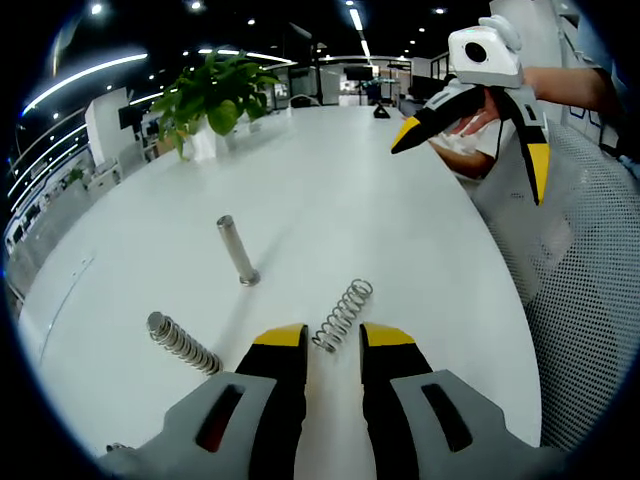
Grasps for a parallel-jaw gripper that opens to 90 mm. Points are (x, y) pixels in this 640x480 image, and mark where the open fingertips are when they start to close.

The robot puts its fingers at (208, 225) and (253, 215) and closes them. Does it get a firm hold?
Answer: No

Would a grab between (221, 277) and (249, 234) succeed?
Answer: Yes

